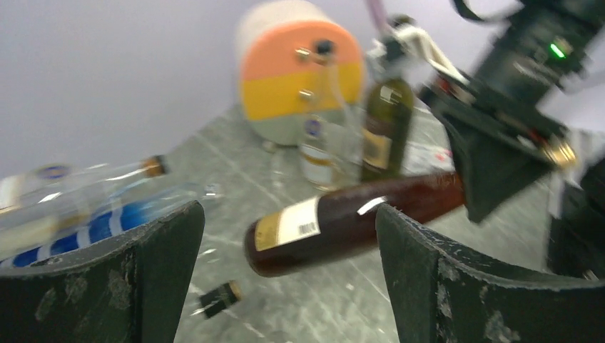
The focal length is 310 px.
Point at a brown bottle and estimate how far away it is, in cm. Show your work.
Position in the image: (335, 225)
Edge pixels: (345, 188), (363, 252)
Apparent size = √((363 - 345)² + (252 - 188)²) = 66 px
Real size ≈ 6.5 cm
Distance = focal length × real size / apparent size = 310 × 6.5 / 66 = 30.5 cm
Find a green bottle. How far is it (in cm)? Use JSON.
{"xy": [387, 128], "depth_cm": 43.2}
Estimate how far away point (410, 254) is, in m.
0.10
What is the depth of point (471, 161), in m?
0.24
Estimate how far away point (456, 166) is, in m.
0.28
